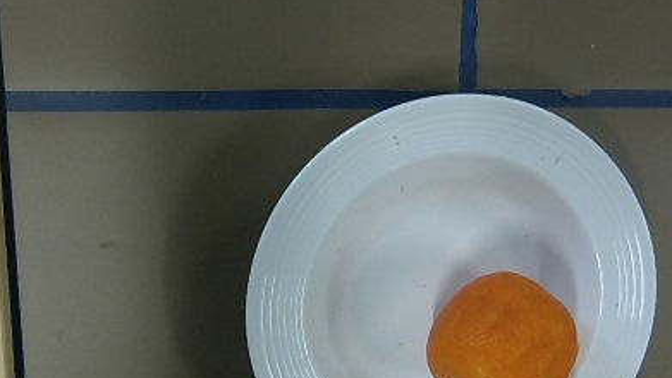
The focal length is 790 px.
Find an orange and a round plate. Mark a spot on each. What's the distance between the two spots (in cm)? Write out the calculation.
Orange: pixel (502, 341), depth ≈ 40.2 cm
Round plate: pixel (449, 189), depth ≈ 42.8 cm
Gap across the image ≈ 8.1 cm
Depth gap = 42.8 - 40.2 = 2.6 cm
Total distance = sqrt(gap across the image^2 + depth gap^2) = sqrt(8.1^2 + 2.6^2) = 8.5 cm
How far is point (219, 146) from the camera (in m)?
0.417
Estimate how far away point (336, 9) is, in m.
0.415
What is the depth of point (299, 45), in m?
0.415
